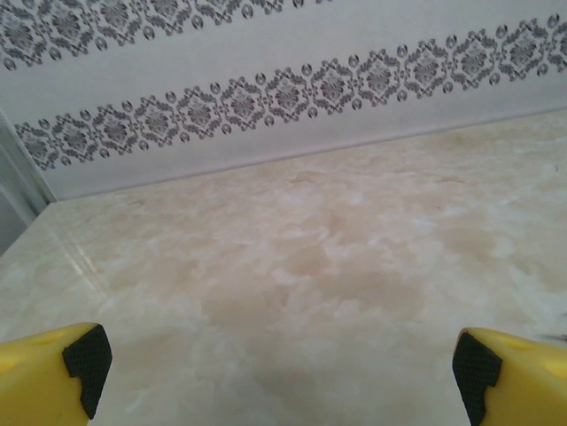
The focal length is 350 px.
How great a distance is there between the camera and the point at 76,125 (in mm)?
470

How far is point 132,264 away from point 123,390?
13.7 centimetres

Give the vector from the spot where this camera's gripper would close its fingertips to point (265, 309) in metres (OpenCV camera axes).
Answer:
(-0.010, 0.037, 0.172)

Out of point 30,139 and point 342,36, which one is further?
point 30,139

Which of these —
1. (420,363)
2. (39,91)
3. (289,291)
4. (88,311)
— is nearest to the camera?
(420,363)

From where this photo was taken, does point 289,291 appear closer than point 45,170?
Yes

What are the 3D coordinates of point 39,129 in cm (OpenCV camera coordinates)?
(-32.6, -11.9, 47.2)

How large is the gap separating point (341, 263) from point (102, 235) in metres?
0.276

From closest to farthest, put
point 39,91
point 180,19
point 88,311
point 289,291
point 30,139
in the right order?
1. point 289,291
2. point 88,311
3. point 180,19
4. point 39,91
5. point 30,139

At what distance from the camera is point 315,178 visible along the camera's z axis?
16.14 inches

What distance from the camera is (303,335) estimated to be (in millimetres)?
241

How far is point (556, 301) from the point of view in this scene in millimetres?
225

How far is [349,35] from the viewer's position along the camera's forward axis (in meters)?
0.418

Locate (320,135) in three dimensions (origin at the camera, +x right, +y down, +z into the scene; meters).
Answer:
(0.060, -0.112, 0.487)

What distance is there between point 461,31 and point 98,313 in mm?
500

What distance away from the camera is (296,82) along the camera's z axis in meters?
0.447

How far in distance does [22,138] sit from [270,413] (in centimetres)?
49.7

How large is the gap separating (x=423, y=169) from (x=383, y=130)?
12.3 cm

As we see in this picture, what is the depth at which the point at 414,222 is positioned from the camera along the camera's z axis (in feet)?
1.031

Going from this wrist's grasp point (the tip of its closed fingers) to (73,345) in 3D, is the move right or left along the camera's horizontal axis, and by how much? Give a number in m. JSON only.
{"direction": "left", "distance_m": 0.048}

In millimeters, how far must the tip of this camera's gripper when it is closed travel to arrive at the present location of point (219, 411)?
146

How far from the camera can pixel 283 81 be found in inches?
17.56

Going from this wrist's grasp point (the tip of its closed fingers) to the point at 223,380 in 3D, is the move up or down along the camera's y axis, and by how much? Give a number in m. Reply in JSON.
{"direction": "down", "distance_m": 0.072}

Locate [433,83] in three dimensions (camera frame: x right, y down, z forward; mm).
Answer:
(204, -172, 451)

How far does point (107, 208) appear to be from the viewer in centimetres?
44.8

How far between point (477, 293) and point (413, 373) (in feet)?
0.262

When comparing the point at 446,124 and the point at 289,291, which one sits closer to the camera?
the point at 289,291
